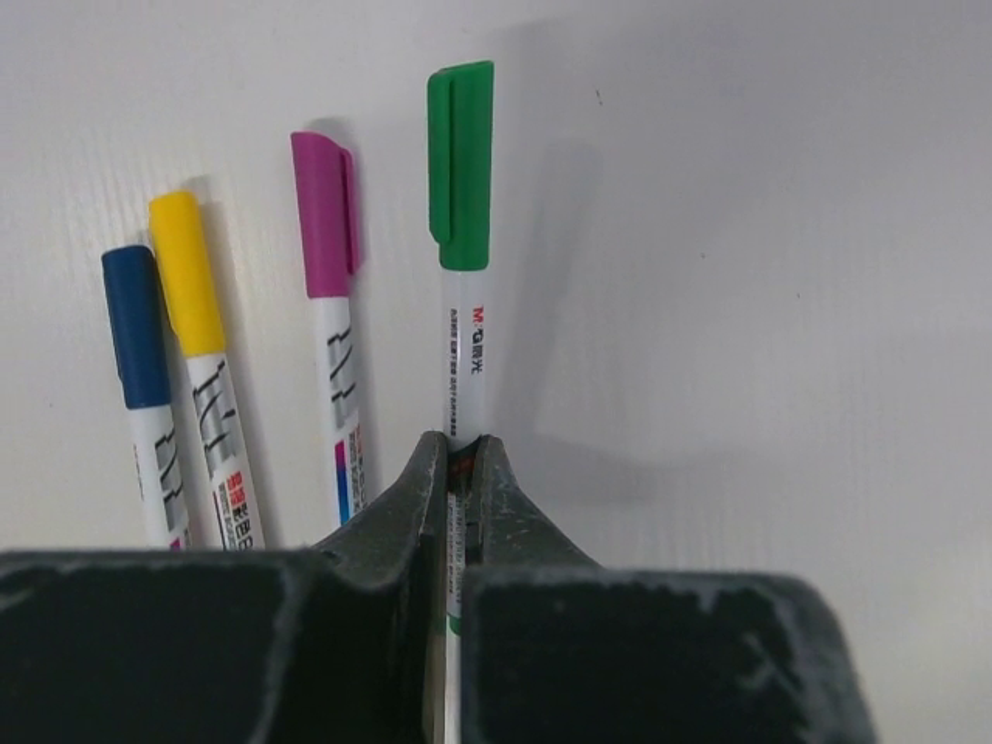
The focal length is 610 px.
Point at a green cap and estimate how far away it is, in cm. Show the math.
Pixel: (459, 92)
Edge pixels: (460, 65), (460, 270)
Apparent size = 270 − 65 = 205 px
Actual size ≈ 3.8 cm
Depth = focal length × actual size / apparent size = 610 × 3.8 / 205 = 11.3 cm
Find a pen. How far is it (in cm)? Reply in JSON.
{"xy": [174, 213], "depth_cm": 15.3}
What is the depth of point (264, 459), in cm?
16.5
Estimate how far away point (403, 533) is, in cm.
8.6
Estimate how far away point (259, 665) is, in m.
0.032
